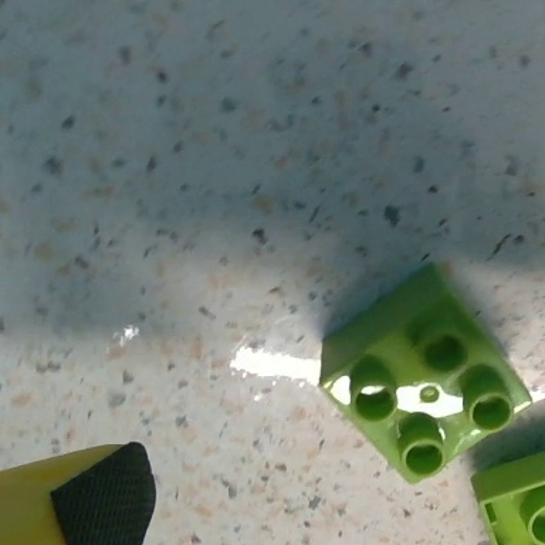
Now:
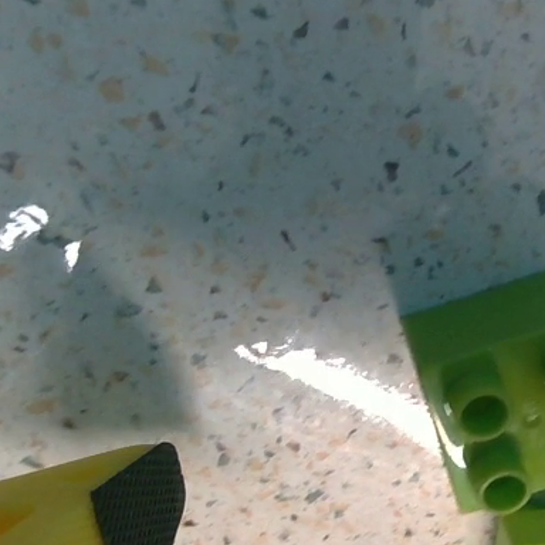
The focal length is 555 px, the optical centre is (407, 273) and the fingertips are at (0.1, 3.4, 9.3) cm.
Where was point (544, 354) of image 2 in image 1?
[412, 341]
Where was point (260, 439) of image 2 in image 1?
[252, 468]
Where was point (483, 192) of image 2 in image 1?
[338, 226]
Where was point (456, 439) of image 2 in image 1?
[366, 428]
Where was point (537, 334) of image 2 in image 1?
[399, 328]
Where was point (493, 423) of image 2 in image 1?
[386, 407]
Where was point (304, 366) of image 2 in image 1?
[261, 402]
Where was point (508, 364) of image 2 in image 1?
[391, 357]
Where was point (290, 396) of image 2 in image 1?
[260, 429]
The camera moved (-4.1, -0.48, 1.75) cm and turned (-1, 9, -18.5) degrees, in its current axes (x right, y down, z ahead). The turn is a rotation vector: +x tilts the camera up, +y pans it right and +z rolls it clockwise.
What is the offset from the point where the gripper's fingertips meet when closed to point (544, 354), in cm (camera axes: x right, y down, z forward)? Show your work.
In image 1: (412, 341)
Lens distortion: small
Corrected for the turn = (412, 341) rotated by (1, -9, 18.5) degrees = (305, 316)
Shift in x = 305 - 544 = -239 px
Pixels from centre = 305 - 407 = -102 px
Depth = (focal length * move right - pixels from centre * move ahead) / shift = (555 * (-4.1) - (-102) * 1.75) / (-239) = (-2275.5 - (-178.5)) / (-239) = -2097 / (-239) = 8.8 cm
Right of the camera = (x - centre x) * depth / focal length = (544 - 407) * 8.8 / 555 = 2.2 cm
Down from the camera = (y - centre y) * depth / focal length = (354 - 273) * 8.8 / 555 = 1.3 cm
Offset = (right, down, depth) - fingertips = (2.2, 1.3, 8.8) - (0.1, 3.4, 9.3) = (2.1, -2.1, -0.5) cm
Between the fingers? no
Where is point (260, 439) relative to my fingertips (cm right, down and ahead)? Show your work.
In image 1: (252, 468)
Lens distortion: small
Corrected for the turn = (252, 468) rotated by (1, -9, 18.5) degrees = (98, 393)
Shift in x = 98 - 260 = -162 px
Pixels from centre = 98 - 407 = -309 px
Depth = (focal length * move right - pixels from centre * move ahead) / shift = (555 * (-4.1) - (-309) * 1.75) / (-162) = (-2275.5 - (-540.75)) / (-162) = -1734.75 / (-162) = 10.7 cm
Right of the camera = (x - centre x) * depth / focal length = (260 - 407) * 10.7 / 555 = -2.8 cm
Down from the camera = (y - centre y) * depth / focal length = (439 - 273) * 10.7 / 555 = 3.2 cm
Offset = (right, down, depth) - fingertips = (-2.8, 3.2, 10.7) - (0.1, 3.4, 9.3) = (-2.9, -0.2, 1.4) cm
Between the fingers? maybe
